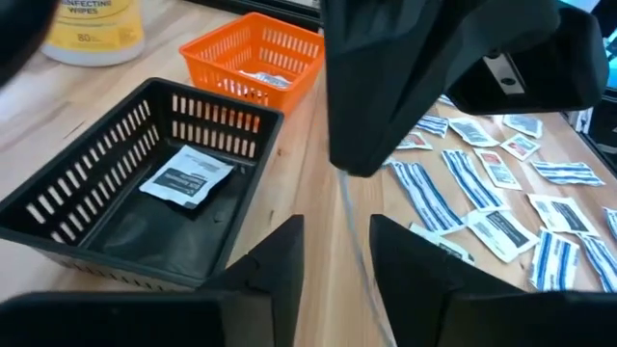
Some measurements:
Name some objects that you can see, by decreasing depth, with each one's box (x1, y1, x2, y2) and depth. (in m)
- white packet: [503, 115, 543, 139], 0.451 m
- white packet: [449, 118, 499, 147], 0.407 m
- orange plastic basket: [180, 13, 324, 115], 0.404 m
- white packet: [500, 134, 541, 161], 0.404 m
- white packet: [239, 70, 291, 89], 0.396 m
- blue striped packet: [531, 162, 605, 186], 0.387 m
- white packet: [396, 132, 433, 150], 0.365 m
- white packet: [474, 148, 522, 190], 0.359 m
- blue striped packet: [442, 150, 510, 212], 0.350 m
- white packet: [527, 194, 600, 237], 0.320 m
- blue striped packet: [389, 162, 466, 235], 0.285 m
- white packet: [467, 210, 539, 263], 0.285 m
- blue striped packet: [529, 228, 579, 291], 0.274 m
- white packet: [139, 146, 233, 209], 0.244 m
- black plastic basket: [0, 78, 282, 290], 0.197 m

